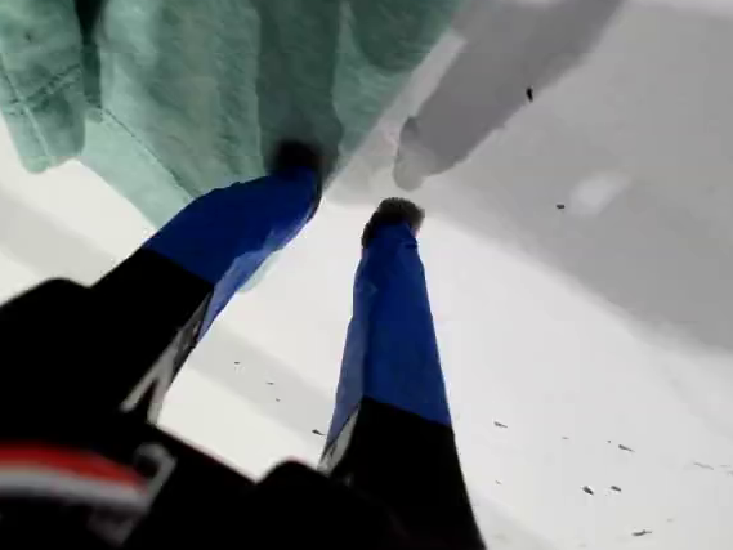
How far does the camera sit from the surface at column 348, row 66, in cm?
14.2 centimetres

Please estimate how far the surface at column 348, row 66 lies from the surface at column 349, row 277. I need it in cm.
6.9 centimetres

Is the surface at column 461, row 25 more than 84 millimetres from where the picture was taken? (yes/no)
Yes

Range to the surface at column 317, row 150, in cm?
16.3 centimetres

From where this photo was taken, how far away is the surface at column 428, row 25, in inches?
5.1 inches

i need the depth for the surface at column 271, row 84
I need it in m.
0.156 metres

